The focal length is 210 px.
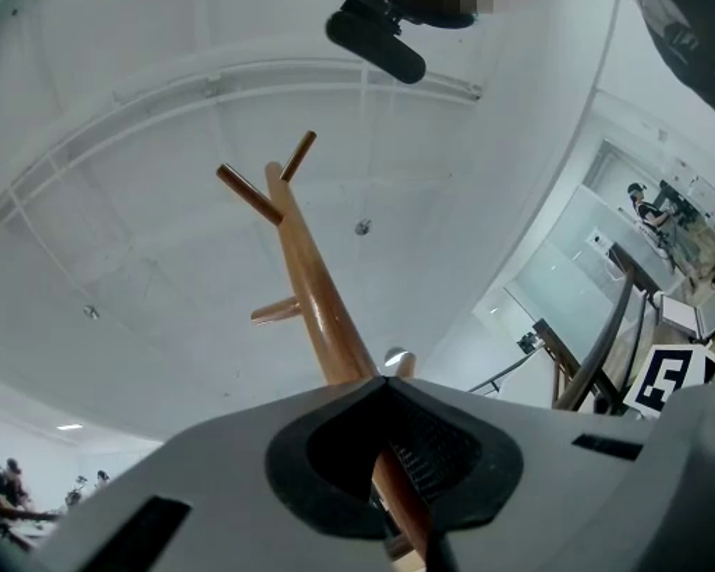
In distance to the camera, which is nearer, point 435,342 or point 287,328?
point 287,328

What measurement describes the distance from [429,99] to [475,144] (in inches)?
33.23

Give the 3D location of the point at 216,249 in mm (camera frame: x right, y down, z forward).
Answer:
(-1680, -416, 2287)

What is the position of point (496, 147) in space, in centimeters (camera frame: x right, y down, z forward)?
(164.4, -168.0, 189.5)

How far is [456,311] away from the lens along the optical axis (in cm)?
369.0

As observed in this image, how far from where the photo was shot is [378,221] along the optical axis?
2.92m

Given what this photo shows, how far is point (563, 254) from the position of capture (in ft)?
9.36

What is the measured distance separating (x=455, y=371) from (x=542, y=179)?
4528 mm

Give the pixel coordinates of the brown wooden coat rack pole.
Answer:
[322, 293]

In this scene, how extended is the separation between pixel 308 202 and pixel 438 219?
212.6 centimetres

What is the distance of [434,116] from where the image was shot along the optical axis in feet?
6.50

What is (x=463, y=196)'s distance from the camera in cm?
265.0

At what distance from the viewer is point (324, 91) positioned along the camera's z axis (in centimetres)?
151.0

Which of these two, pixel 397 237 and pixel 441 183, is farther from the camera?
pixel 397 237

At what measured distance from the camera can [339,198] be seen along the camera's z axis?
96.77 inches

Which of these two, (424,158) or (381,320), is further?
(381,320)

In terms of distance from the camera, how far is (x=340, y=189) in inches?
93.25

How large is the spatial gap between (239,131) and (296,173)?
2.316 ft
